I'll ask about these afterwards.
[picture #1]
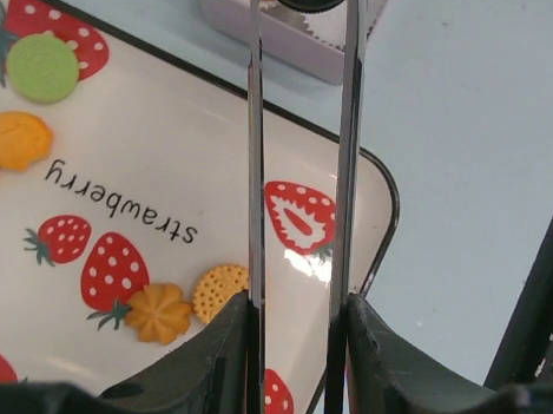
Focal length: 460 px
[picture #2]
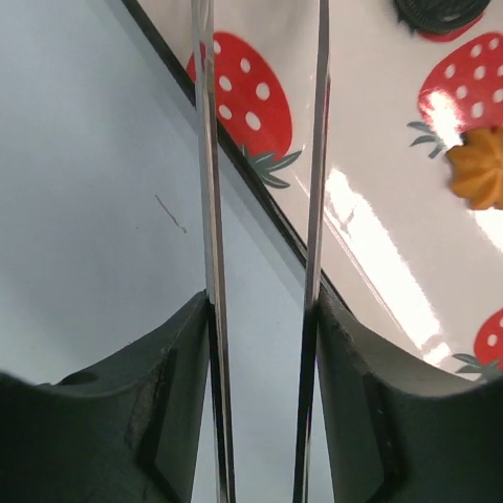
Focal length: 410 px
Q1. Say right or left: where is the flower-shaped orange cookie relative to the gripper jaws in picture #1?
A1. left

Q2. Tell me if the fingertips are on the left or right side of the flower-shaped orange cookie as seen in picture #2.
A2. left

